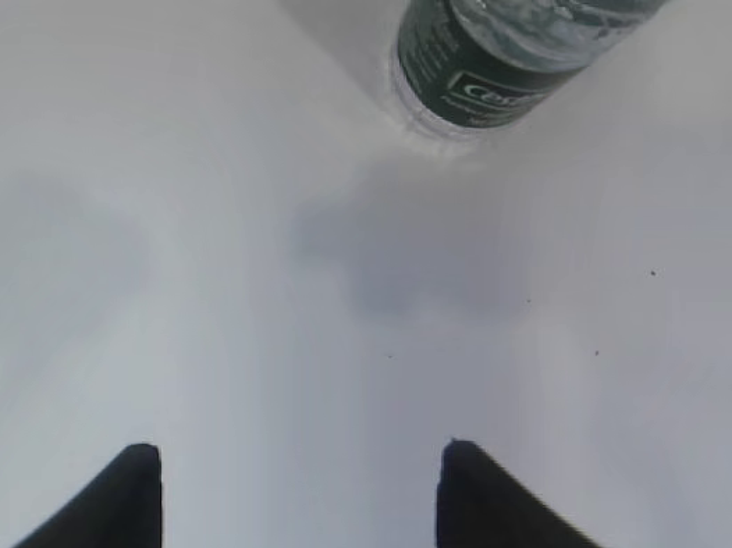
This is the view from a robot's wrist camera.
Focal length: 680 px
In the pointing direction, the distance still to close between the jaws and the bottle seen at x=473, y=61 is 116 mm.
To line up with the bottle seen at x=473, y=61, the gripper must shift right.
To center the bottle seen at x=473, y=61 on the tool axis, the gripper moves 52 mm to the right and 68 mm up.
